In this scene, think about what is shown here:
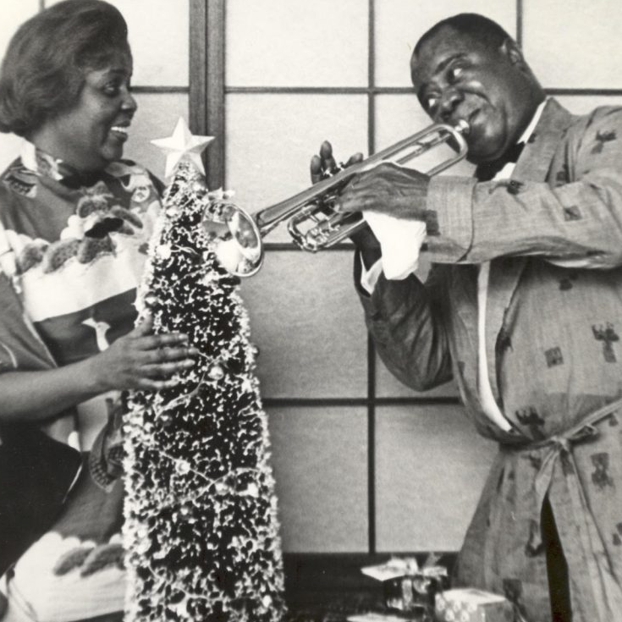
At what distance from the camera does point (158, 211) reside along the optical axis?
1.56 m

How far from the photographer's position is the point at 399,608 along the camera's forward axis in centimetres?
131

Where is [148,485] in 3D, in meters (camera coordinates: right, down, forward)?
(-0.23, 0.25, 1.36)

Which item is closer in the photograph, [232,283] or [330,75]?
[232,283]

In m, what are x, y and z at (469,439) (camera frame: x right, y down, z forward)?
(0.30, 0.24, 1.79)

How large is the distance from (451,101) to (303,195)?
0.33 meters

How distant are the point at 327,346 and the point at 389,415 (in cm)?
17

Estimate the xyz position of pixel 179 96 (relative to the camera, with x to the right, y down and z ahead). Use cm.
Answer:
(-24, -39, 175)

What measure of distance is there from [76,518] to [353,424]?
21.1 inches

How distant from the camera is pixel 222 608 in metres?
1.38

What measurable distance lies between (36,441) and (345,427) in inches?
22.3

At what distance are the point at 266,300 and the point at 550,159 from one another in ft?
1.94

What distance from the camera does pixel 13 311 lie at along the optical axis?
4.80ft

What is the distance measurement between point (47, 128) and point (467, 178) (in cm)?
68

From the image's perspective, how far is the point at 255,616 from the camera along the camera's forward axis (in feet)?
4.53

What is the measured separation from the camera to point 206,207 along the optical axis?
140cm

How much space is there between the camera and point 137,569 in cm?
137

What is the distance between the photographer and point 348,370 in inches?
70.4

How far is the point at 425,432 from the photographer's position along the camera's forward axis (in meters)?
1.78

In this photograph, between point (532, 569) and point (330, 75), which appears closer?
point (532, 569)
